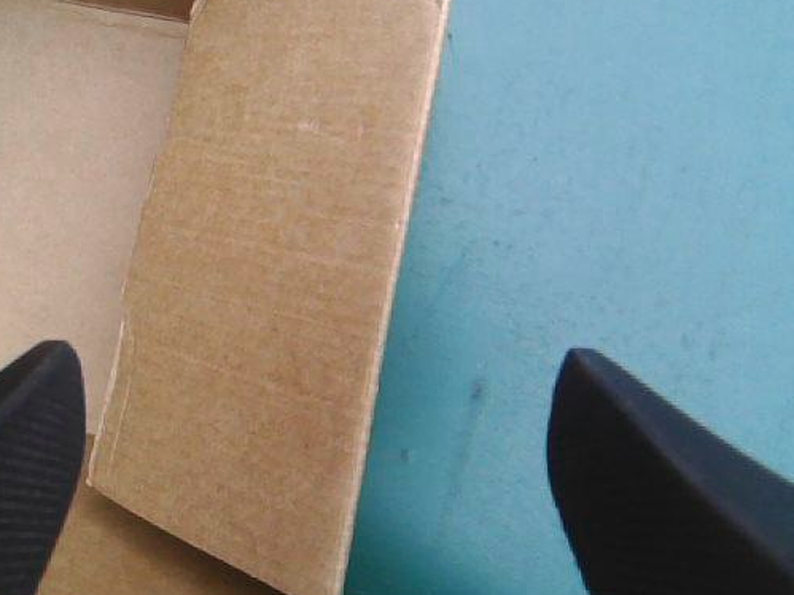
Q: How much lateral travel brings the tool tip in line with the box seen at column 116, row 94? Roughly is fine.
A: left 8 centimetres
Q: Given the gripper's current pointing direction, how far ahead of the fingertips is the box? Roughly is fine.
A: about 23 centimetres
